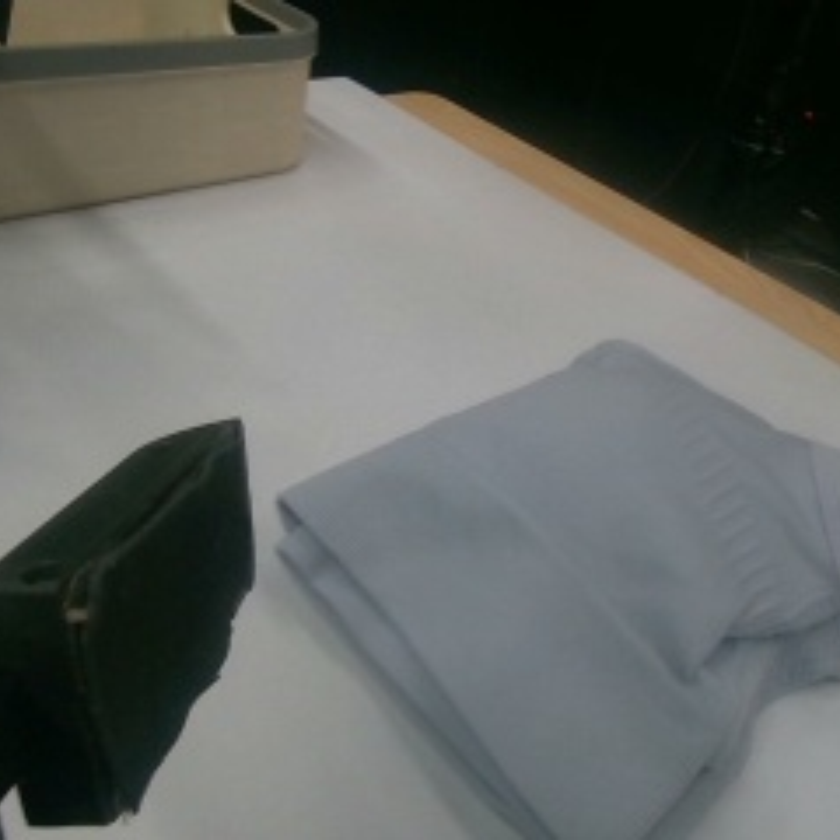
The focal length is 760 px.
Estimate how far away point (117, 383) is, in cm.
32.4
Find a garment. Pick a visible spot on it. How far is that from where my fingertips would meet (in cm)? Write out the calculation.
Where the fingertips would meet: at (552, 463), depth ≈ 11.2 cm
Garment: at (589, 558), depth ≈ 23.1 cm
Ahead = object depth - fingertip depth = 23.1 - 11.2 = 11.9 cm
Right of the fingertips ≈ 2.1 cm
Down from the fingertips ≈ 3.6 cm
Straight-line distance = sqrt(ahead^2 + right^2 + down^2) = sqrt(11.9^2 + 2.1^2 + 3.6^2) = 12.6 cm
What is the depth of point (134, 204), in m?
0.437
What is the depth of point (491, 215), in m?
0.501
